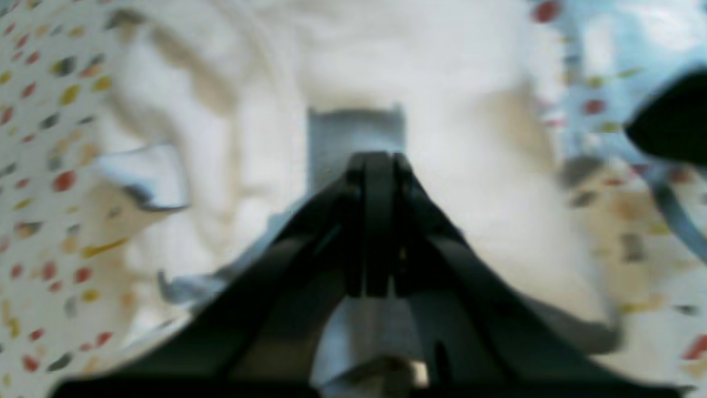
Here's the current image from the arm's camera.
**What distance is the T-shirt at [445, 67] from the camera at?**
18.6 cm or so.

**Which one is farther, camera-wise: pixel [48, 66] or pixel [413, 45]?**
Probably pixel [48, 66].

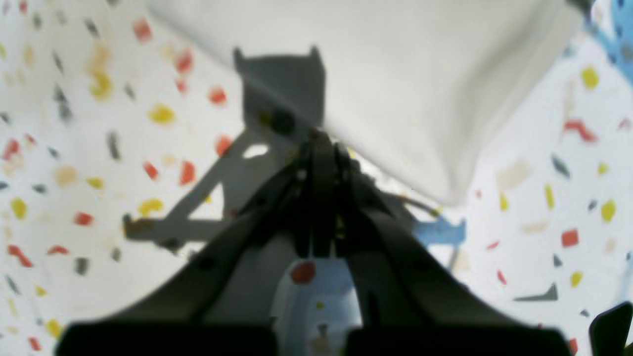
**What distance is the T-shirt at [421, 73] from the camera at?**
13.1 cm or so.

